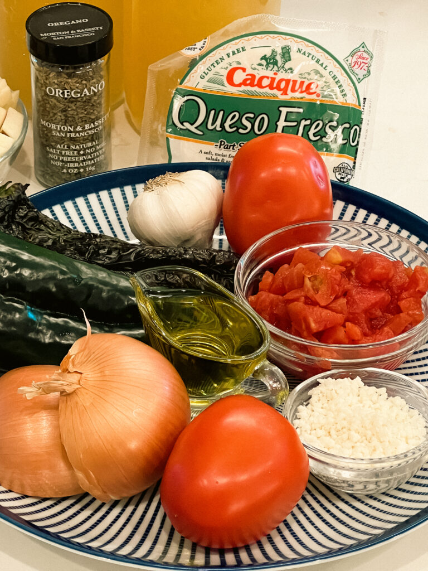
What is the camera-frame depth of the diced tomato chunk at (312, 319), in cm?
70.5
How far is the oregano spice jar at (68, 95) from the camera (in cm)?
80.9
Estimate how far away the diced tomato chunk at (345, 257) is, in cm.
72.7
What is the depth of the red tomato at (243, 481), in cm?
63.2
